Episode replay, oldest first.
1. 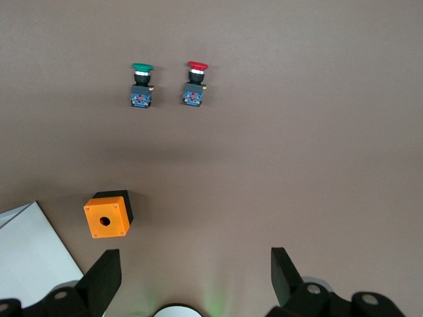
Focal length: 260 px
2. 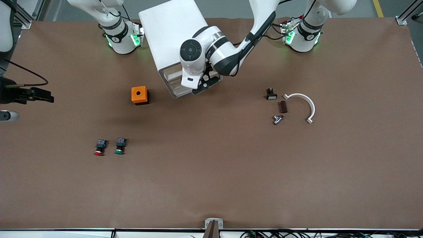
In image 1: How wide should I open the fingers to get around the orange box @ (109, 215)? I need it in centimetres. Approximately 9.2 centimetres.
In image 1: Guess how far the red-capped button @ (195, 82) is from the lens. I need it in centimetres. About 48.1 centimetres.
